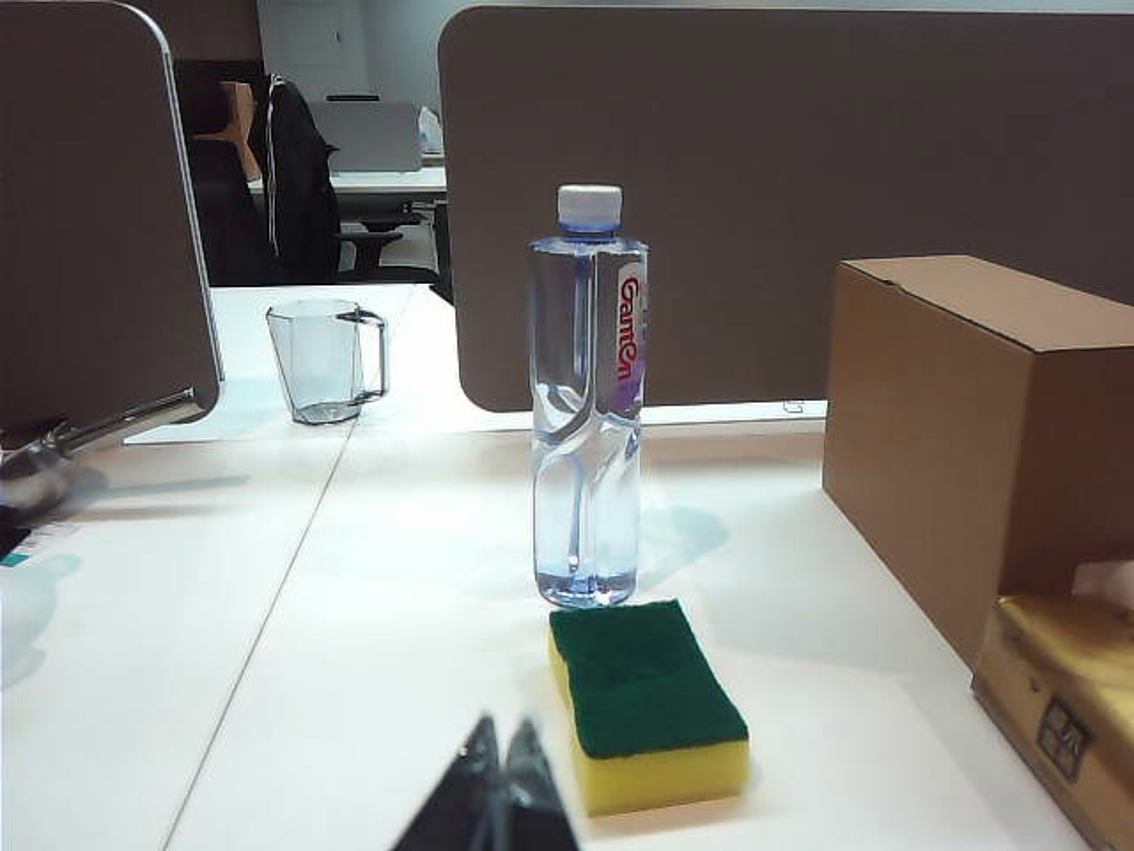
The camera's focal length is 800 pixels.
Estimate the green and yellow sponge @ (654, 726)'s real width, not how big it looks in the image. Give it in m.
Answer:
0.067
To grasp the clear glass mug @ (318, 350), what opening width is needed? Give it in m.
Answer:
0.099
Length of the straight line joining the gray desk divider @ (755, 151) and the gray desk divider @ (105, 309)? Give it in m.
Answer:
0.529
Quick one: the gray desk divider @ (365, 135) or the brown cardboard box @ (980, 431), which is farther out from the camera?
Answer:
gray desk divider
